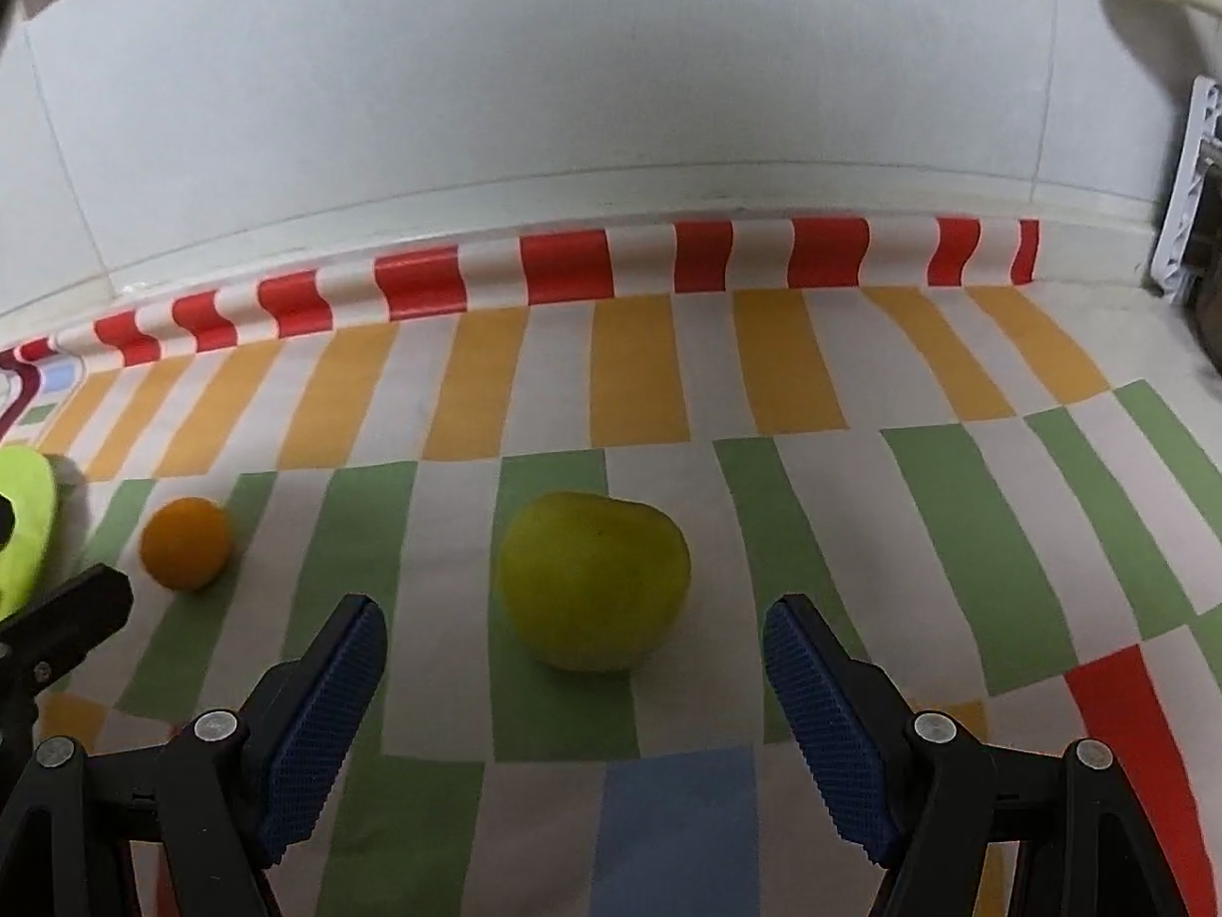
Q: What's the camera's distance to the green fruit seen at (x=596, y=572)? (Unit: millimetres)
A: The camera is 140 millimetres from the green fruit seen at (x=596, y=572).
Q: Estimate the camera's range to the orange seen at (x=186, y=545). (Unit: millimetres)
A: The orange seen at (x=186, y=545) sits about 182 millimetres away.
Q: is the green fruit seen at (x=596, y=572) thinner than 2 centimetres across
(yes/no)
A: no
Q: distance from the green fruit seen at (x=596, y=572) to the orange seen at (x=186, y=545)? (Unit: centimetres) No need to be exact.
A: Best guess: 15 centimetres.
